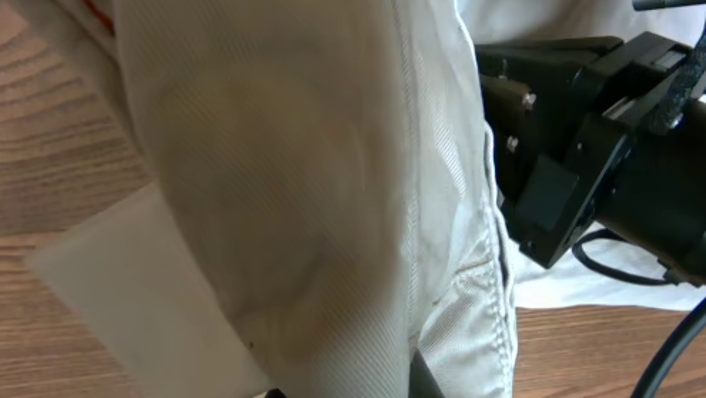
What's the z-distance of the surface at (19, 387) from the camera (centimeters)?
28.2 cm

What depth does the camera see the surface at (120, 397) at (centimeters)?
29.4 cm

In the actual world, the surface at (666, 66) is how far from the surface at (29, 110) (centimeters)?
28.3 cm

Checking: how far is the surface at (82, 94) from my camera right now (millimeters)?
229 mm

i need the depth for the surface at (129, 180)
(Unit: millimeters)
247 mm

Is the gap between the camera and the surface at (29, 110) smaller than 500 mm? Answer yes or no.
yes

